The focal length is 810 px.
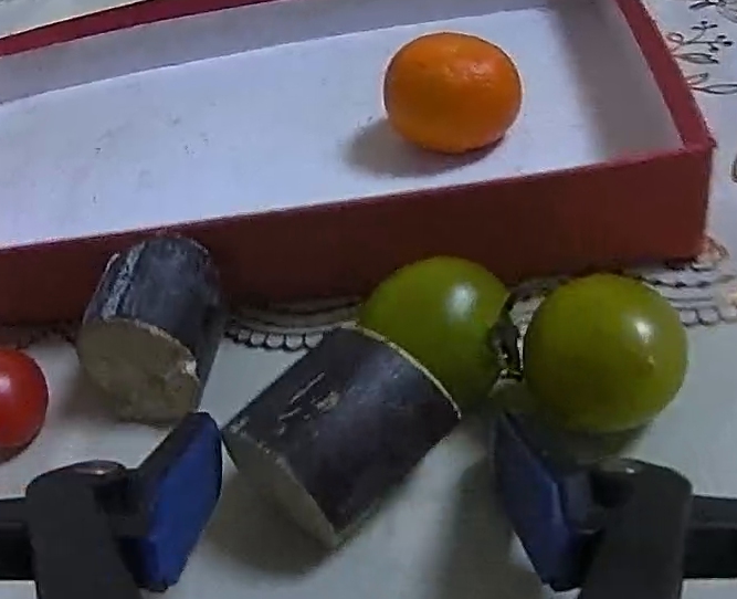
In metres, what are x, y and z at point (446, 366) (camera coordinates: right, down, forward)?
(0.016, 0.014, 0.171)

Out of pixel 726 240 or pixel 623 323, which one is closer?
pixel 623 323

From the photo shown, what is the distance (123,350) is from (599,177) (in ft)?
0.394

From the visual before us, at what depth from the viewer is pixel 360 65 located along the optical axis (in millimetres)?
330

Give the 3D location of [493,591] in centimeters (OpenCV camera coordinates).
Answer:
(2.4, 5.6, 14.8)

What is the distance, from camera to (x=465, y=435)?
18.0 centimetres

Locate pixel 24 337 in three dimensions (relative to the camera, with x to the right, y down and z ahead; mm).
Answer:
(-105, 13, 237)

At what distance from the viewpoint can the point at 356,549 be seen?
6.40 inches

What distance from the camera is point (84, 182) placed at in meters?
0.308

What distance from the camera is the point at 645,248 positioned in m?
0.203

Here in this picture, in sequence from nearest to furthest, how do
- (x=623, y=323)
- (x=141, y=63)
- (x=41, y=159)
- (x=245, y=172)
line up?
(x=623, y=323), (x=245, y=172), (x=41, y=159), (x=141, y=63)

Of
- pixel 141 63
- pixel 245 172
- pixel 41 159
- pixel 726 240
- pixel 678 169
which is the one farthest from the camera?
pixel 141 63

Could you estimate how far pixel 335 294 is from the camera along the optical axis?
21.9cm

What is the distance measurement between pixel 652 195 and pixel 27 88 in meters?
0.325

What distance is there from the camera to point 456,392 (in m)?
0.173

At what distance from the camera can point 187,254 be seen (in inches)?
7.95

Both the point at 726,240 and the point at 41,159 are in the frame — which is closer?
the point at 726,240

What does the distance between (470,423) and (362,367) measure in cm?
3.5

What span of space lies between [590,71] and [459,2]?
0.085 meters

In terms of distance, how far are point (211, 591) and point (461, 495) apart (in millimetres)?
55

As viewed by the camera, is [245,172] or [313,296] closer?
[313,296]

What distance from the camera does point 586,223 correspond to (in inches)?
7.77
